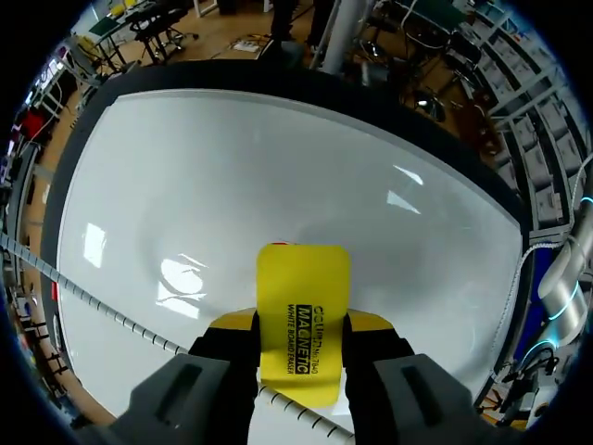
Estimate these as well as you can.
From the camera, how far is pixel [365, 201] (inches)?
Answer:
7.0 in, roughly.
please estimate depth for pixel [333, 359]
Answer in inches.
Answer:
Estimated at 3.4 in.
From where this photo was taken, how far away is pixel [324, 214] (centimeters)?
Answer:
17.2 cm from the camera.
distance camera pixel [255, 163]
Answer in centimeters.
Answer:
Pixel [255, 163] sits about 17.1 cm away.
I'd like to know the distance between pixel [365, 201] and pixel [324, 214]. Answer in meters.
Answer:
It's about 0.043 m.
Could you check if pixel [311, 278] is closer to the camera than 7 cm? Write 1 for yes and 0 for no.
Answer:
0
